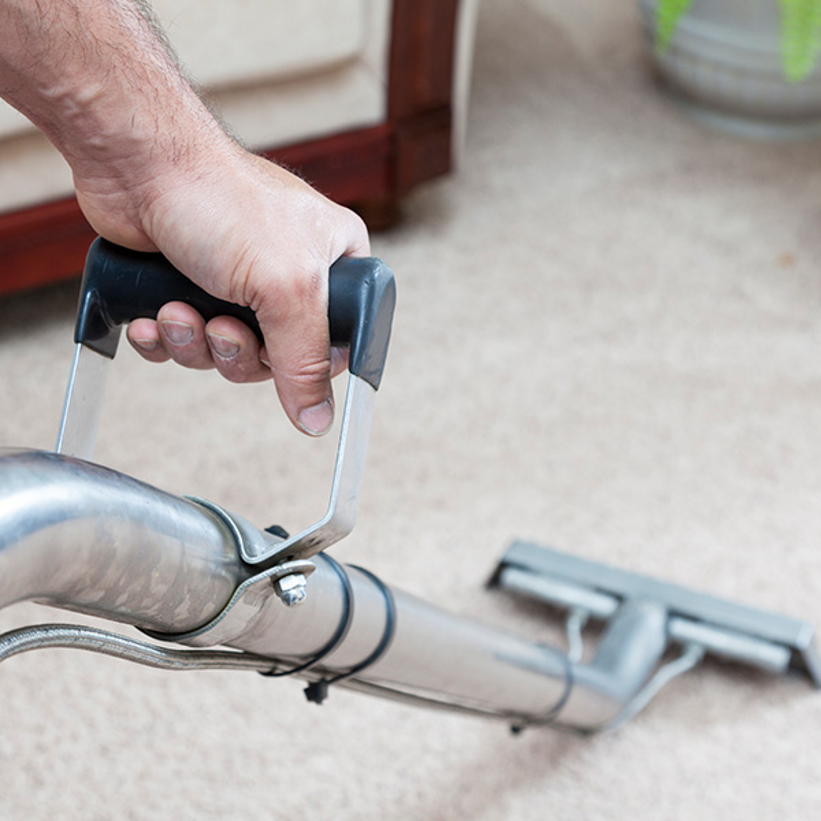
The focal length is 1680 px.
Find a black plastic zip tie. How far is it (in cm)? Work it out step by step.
Pixel: (371, 660)
Edges: (320, 704), (392, 593)
Apparent span = √((392 − 320)² + (704 − 593)²) = 132 px
Actual span ≈ 5.8 cm
Distance from the camera = focal length × actual span / apparent span = 1680 × 5.8 / 132 = 73.8 cm
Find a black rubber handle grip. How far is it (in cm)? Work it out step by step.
Pixel: (162, 285)
Edges: (80, 290), (392, 315)
Apparent span = √((392 − 80)² + (315 − 290)²) = 313 px
Actual span ≈ 12.4 cm
Distance from the camera = focal length × actual span / apparent span = 1680 × 12.4 / 313 = 66.6 cm
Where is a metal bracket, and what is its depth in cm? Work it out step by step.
Pixel: (338, 496)
Edges: (255, 565), (375, 390)
Apparent span = √((375 − 255)² + (565 − 390)²) = 212 px
Actual span ≈ 7.9 cm
Distance from the camera = focal length × actual span / apparent span = 1680 × 7.9 / 212 = 62.6 cm
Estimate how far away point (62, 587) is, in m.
0.566
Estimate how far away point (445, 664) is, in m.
0.805
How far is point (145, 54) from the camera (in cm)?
69.3
